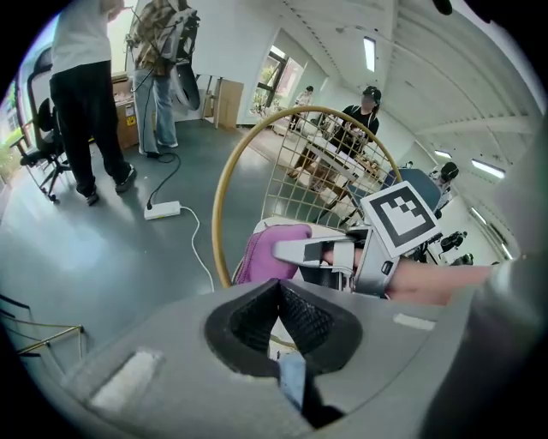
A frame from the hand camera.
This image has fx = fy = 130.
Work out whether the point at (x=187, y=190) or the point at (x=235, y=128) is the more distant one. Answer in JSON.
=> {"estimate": "point at (x=235, y=128)"}
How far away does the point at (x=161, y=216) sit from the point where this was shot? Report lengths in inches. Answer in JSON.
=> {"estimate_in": 23.9}
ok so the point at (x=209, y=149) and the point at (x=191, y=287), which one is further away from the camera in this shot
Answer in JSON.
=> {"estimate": "point at (x=209, y=149)"}
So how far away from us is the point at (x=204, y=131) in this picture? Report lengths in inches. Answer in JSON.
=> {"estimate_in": 54.9}
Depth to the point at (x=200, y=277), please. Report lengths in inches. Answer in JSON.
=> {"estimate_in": 20.9}
